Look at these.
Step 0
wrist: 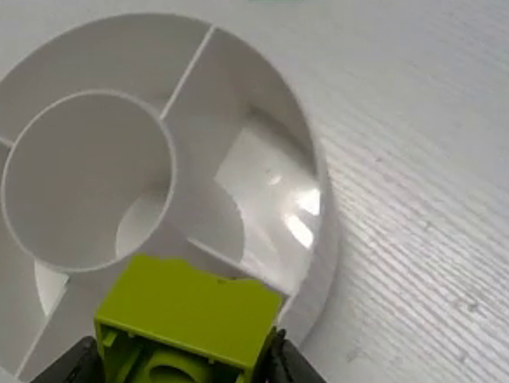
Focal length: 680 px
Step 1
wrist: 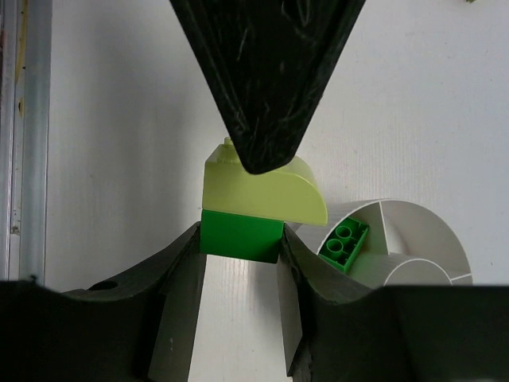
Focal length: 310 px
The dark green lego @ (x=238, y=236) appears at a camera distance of 123 mm.
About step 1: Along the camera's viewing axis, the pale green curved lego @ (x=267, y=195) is 114 mm out.
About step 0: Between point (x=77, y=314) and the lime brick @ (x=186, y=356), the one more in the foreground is the lime brick @ (x=186, y=356).
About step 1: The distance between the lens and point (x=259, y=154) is 79 mm.
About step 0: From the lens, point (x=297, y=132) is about 297 mm away.
